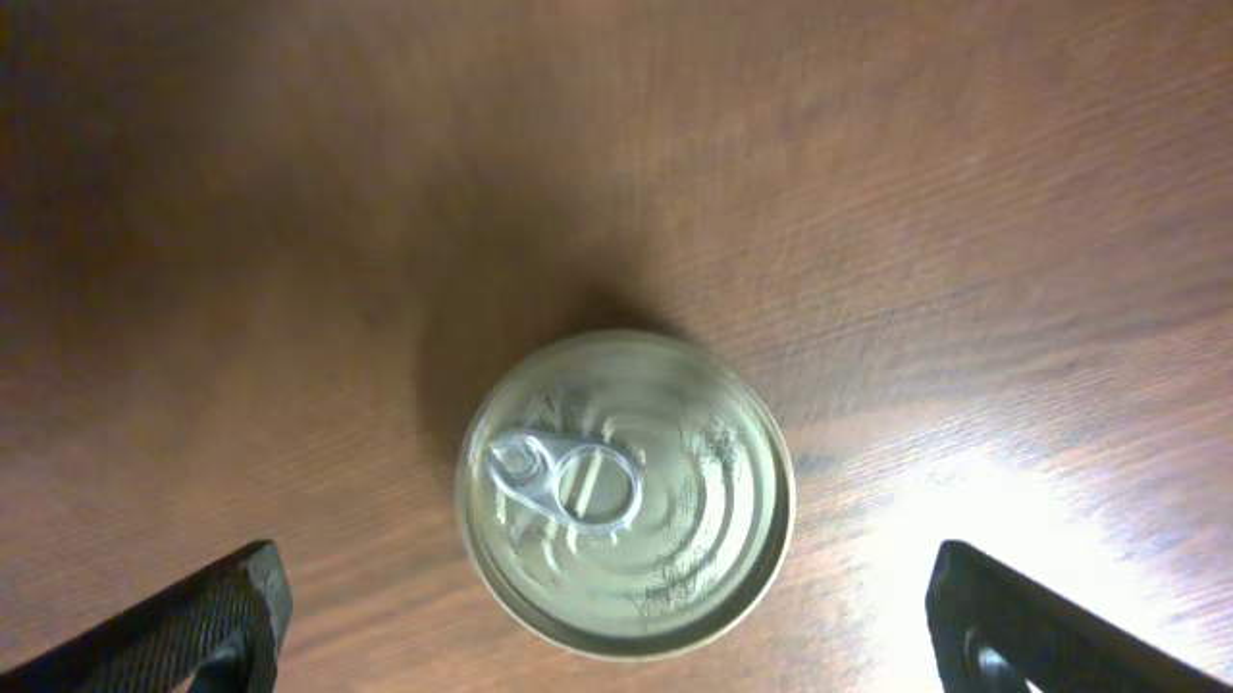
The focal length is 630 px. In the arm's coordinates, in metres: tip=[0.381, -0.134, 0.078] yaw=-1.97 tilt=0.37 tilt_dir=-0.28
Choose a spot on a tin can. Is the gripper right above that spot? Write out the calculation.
Tin can: at (627, 489)
Where the gripper would land: (621, 480)
Gap right in the picture ≈ 0.001 m
Gap up in the picture ≈ -0.002 m
Picture right, in the arm's axes = (cos(yaw), sin(yaw)) = (cos(-1.97), sin(-1.97)) = (-0.389, -0.921)
Picture up, in the arm's axes = (-sin(yaw), cos(yaw)) = (0.921, -0.389)
Move = gap right * picture right + gap up * picture up = 0.001 * (-0.389, -0.921) + (-0.002) * (0.921, -0.389) = (-0.002, 0.000) m
New position = tip + move = (0.381, -0.134) + (-0.002, 0.000) = (0.379, -0.134) m
Length of the move = sqrt((-0.002)^2 + 0.000^2) = 0.002 m
Lined up (within 0.02 m)? 0.002 < 0.02, so yes
